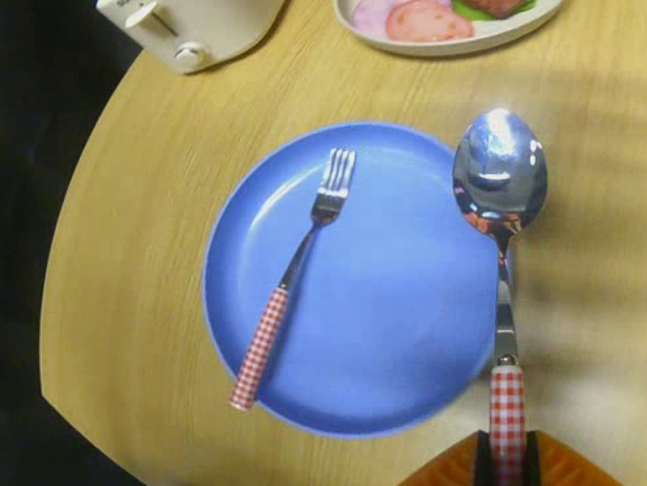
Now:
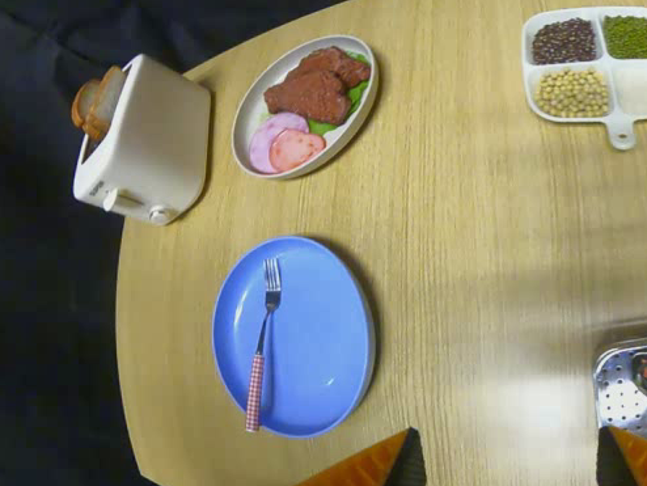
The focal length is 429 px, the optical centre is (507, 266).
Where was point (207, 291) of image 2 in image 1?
[218, 173]
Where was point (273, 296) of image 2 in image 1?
[329, 203]
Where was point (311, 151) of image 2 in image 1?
[450, 33]
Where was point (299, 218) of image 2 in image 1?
[403, 108]
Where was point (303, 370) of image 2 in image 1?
[342, 330]
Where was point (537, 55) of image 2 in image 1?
out of view
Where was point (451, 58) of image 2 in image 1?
out of view
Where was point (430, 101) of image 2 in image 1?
[629, 36]
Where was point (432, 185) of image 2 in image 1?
[620, 130]
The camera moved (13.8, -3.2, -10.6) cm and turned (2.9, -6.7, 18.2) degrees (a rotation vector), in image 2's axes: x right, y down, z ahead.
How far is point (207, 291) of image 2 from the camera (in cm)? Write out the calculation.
In image 1: (218, 173)
Lens distortion: too large to triangulate
Estimated depth ≈ 41.3 cm
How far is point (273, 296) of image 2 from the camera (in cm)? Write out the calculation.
In image 1: (329, 203)
Lens distortion: too large to triangulate
Estimated depth ≈ 37.5 cm
